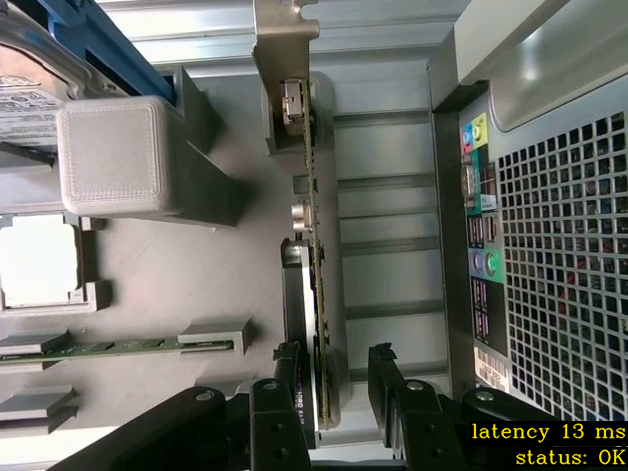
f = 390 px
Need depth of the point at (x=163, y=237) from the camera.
In this image, the depth of the point at (x=163, y=237) is roughly 23.7 cm.
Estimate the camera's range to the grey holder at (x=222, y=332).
The distance between the lens and the grey holder at (x=222, y=332) is 21.4 cm.
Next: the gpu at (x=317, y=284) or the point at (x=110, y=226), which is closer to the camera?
Of the gpu at (x=317, y=284) and the point at (x=110, y=226), the shallower in depth is the gpu at (x=317, y=284).
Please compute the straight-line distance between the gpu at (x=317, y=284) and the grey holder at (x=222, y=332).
The 3D distance between the gpu at (x=317, y=284) and the grey holder at (x=222, y=332) comes to 7.9 cm.
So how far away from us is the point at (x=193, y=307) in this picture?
The depth of the point at (x=193, y=307) is 23.8 cm.
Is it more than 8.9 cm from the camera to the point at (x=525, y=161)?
Yes.
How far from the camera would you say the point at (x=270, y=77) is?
The distance from the camera to the point at (x=270, y=77) is 14.8 cm.
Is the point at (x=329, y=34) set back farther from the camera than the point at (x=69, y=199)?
Yes.
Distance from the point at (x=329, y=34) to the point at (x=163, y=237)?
The distance from the point at (x=163, y=237) to the point at (x=329, y=34) is 16.3 cm.
